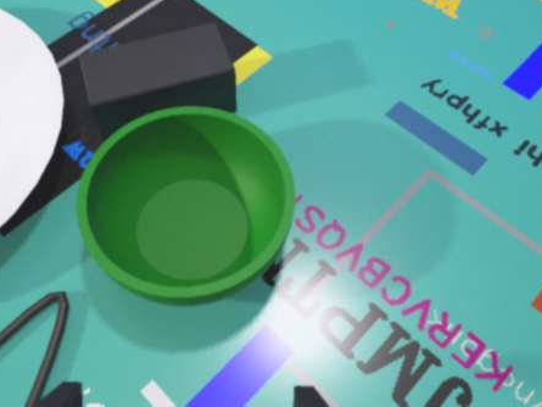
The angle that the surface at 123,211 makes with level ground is 46 degrees.
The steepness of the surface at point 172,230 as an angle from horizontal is 0 degrees.
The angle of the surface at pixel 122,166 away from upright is 19 degrees.
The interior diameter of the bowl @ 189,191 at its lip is 7.8 cm.
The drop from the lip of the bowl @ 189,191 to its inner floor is 3.0 cm.
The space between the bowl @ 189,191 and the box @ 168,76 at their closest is 1.3 cm.
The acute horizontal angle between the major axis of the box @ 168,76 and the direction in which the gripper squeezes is 18 degrees.
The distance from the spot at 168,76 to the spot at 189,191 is 5.3 cm.
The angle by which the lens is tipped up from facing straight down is 29 degrees.
